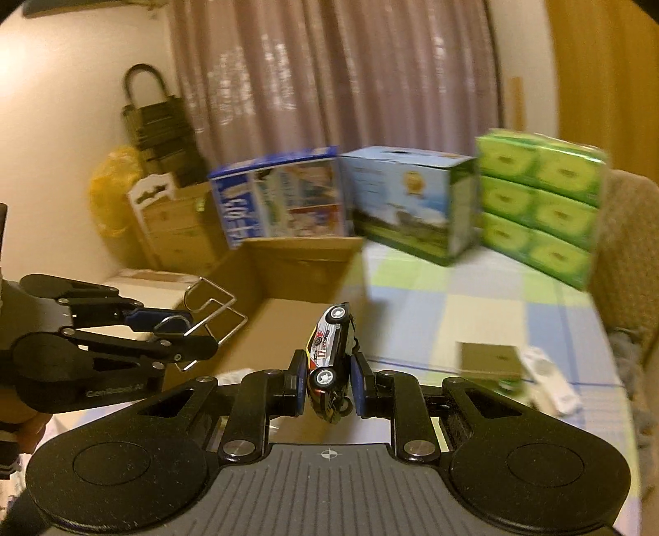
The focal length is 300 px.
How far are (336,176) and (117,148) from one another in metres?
1.487

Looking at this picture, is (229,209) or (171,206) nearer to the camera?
(229,209)

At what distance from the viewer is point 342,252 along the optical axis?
0.474 meters

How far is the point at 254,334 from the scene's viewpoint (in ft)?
1.649

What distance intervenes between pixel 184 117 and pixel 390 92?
4.499 feet

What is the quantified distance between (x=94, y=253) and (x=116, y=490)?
1831 millimetres

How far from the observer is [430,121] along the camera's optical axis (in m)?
1.250

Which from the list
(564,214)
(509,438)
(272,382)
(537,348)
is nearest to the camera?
(509,438)

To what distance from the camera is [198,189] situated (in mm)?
1326

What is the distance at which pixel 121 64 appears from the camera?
47.10 inches

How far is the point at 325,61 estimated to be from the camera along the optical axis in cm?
119.1

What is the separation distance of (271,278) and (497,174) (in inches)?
18.78

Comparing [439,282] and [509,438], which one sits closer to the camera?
[509,438]

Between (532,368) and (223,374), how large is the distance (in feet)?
1.378

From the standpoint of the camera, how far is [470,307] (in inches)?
18.55

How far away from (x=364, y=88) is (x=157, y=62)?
56.33 inches

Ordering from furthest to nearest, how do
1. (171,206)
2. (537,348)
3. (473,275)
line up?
1. (171,206)
2. (473,275)
3. (537,348)

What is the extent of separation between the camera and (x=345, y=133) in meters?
1.399

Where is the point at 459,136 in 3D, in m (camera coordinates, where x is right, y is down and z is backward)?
(0.613, -0.697, -1.240)

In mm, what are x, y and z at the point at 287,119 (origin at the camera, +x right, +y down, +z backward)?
(-225, -901, -1501)

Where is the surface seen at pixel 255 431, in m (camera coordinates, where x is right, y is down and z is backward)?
(-0.017, 0.033, -0.063)

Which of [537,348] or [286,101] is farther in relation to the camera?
[286,101]

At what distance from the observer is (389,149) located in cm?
64.1
